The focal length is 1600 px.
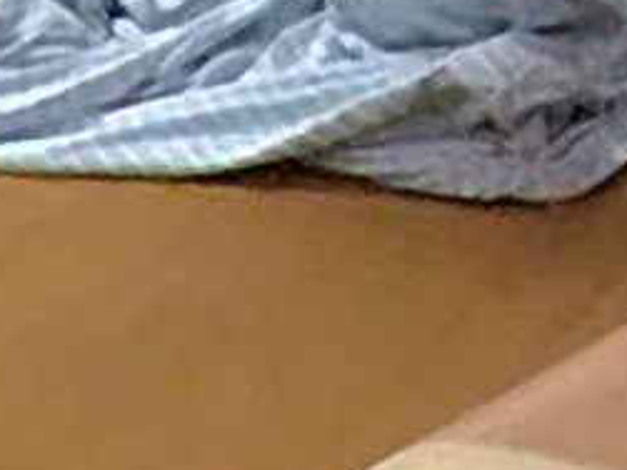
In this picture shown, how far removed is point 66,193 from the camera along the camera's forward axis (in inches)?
36.94

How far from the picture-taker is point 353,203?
96.6 centimetres

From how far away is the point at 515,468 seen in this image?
0.574m

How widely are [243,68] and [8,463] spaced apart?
1.285ft

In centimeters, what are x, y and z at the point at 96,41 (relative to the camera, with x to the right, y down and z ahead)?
(-14.8, -13.2, 108.2)

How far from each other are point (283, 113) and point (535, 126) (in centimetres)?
15.2

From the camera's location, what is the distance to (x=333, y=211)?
951 millimetres

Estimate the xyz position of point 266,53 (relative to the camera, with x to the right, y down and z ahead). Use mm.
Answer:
(-30, -115, 1017)

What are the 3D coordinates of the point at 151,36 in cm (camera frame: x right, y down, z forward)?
(-10.7, -13.1, 105.4)

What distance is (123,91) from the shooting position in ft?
3.381

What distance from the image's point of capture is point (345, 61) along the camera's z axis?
1055mm

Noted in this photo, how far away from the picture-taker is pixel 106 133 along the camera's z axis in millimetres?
985

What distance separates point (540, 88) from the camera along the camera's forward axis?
3.005 feet

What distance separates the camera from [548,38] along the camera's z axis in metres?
0.959

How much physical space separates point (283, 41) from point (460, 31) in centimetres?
12.4
